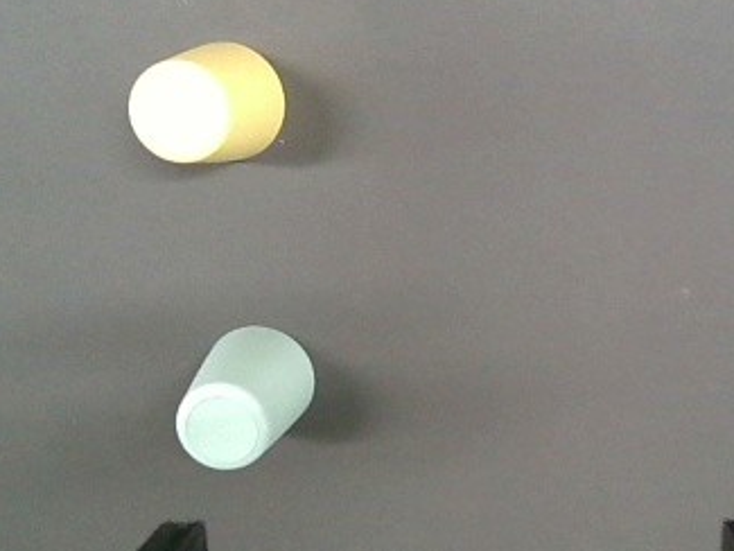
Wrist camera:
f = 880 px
1. distance camera the point at column 143, row 506
In centimetres, please. Number only.
66.6
2. Next: the point at column 319, row 109 or the point at column 107, row 457, which is closer to the camera?
point at column 319, row 109
3. Which is nearer to us in this shot, the point at column 525, row 459 or the point at column 195, row 145?
point at column 195, row 145
4. Between the point at column 107, row 457 and the point at column 525, row 459, how far is it? In centimetres, please. Number only.
29.7
